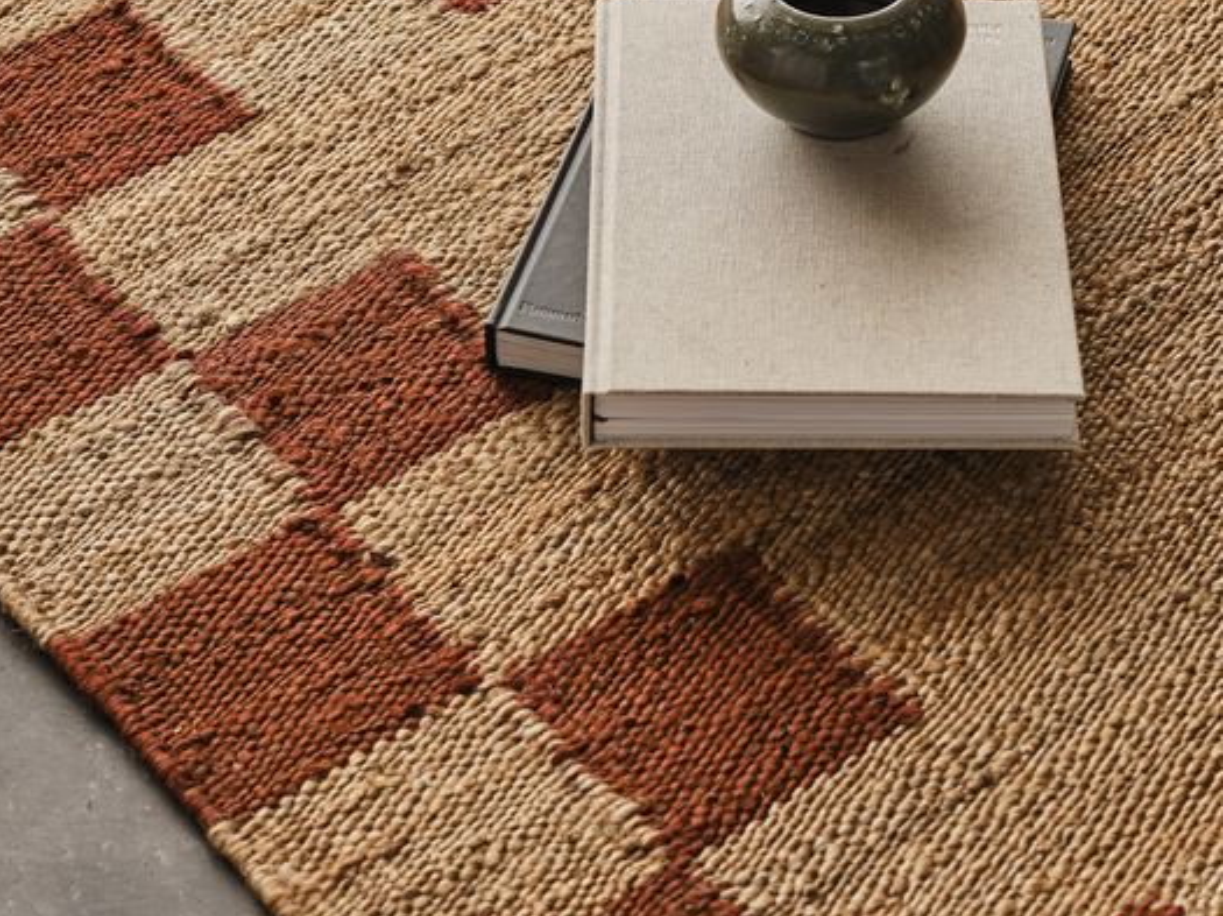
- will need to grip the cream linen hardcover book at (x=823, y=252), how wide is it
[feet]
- 0.7 ft
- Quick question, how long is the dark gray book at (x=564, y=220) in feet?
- 1.0 ft
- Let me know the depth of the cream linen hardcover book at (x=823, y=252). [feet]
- 5.5 ft
